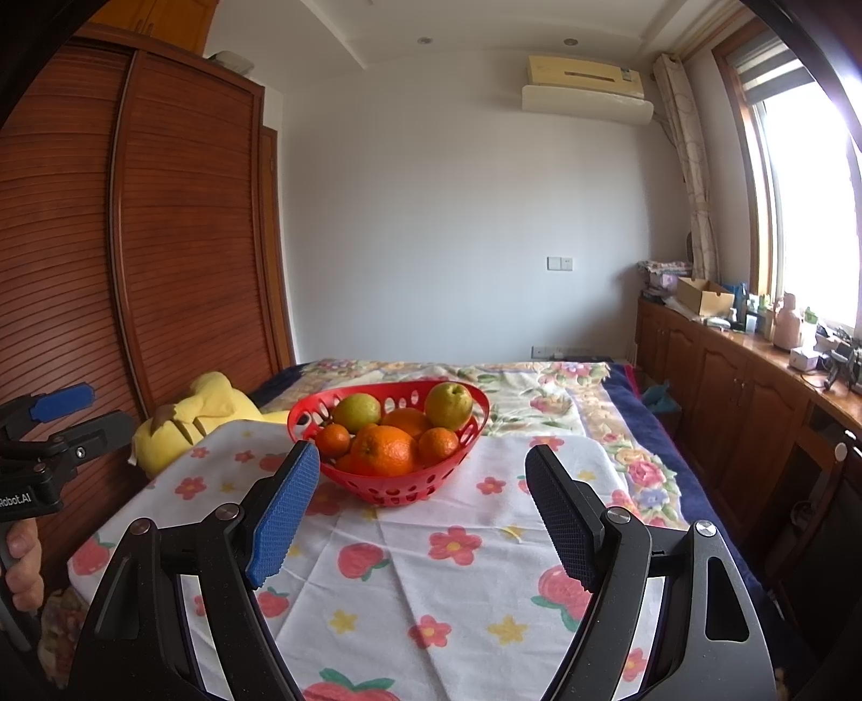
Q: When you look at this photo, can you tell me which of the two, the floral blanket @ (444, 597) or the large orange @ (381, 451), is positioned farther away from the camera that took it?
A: The large orange.
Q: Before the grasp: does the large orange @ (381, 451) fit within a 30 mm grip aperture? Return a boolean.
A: False
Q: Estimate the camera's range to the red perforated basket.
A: ~425 mm.
